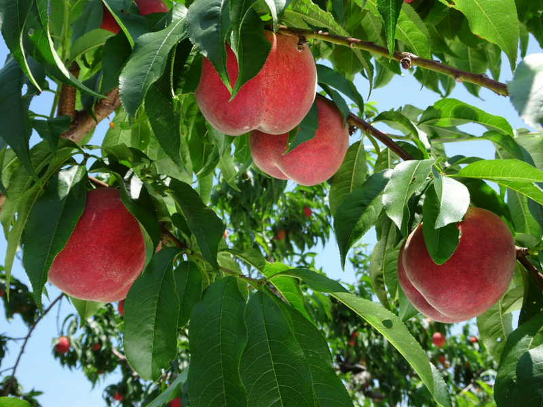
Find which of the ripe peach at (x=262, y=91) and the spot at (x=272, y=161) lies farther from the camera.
The spot at (x=272, y=161) is farther.
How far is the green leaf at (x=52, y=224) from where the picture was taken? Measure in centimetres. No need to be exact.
I'd estimate 48 centimetres.
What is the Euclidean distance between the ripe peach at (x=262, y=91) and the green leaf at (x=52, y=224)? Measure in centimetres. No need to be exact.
They're about 16 centimetres apart.
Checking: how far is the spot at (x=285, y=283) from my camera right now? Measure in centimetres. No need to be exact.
Looks like 50 centimetres.
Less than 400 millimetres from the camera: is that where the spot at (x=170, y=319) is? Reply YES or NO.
NO
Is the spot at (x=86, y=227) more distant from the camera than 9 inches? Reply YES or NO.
YES
